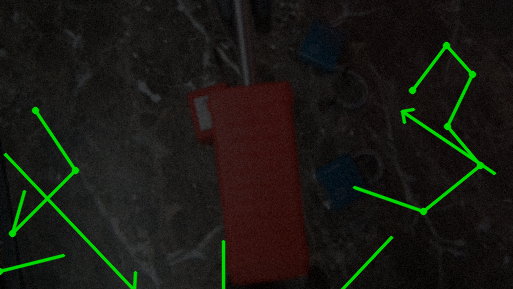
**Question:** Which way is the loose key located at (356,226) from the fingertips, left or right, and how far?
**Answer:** Right: 3.1 in

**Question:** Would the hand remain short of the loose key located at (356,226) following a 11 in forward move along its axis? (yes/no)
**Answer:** No

